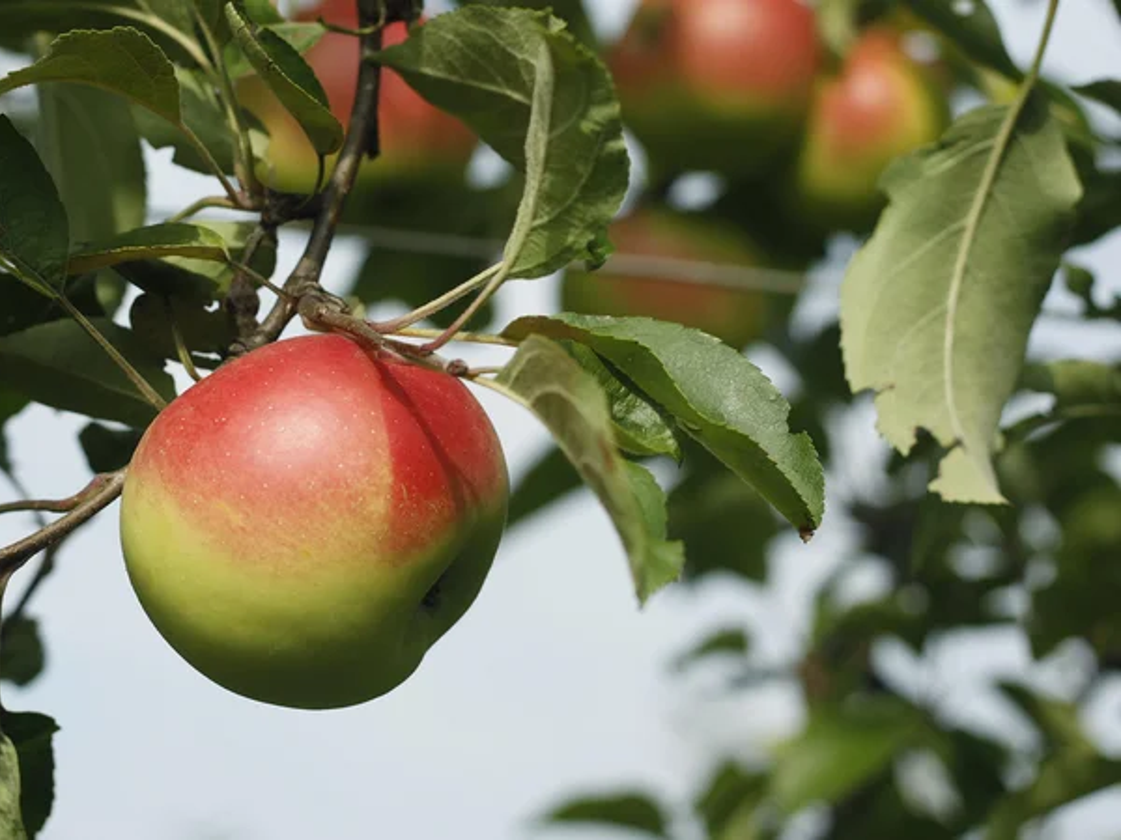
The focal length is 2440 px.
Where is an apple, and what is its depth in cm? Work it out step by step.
Pixel: (314, 521)
Opposite edges: (150, 615), (486, 417)
Apparent size = √((486 − 150)² + (615 − 417)²) = 390 px
Actual size ≈ 7.2 cm
Distance from the camera = focal length × actual size / apparent size = 2440 × 7.2 / 390 = 45.0 cm
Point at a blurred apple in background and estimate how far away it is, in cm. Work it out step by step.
Pixel: (669, 288)
Opposite edges: (567, 273), (766, 294)
Apparent size = √((766 − 567)² + (294 − 273)²) = 200 px
Actual size ≈ 6.4 cm
Distance from the camera = focal length × actual size / apparent size = 2440 × 6.4 / 200 = 78.1 cm
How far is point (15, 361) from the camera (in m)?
0.525
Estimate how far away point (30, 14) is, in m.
0.572
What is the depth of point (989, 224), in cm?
59.9
